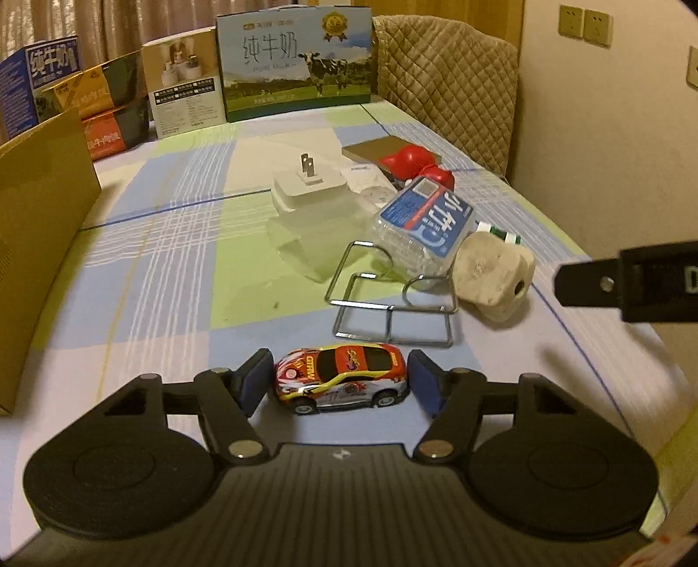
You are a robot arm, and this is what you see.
Euclidean the blue label at pixel (427, 211)–the cardboard box at pixel (180, 66) ... 48.6 cm
the toy car span ... 5.8 cm
spatial distance the red toy at pixel (413, 162) to the toy car at pixel (345, 377) ... 22.3 cm
estimated depth of the red toy at pixel (413, 162) ... 28.6 cm
deeper object, the cardboard box at pixel (180, 66) vs the blue label at pixel (427, 211) ... the cardboard box
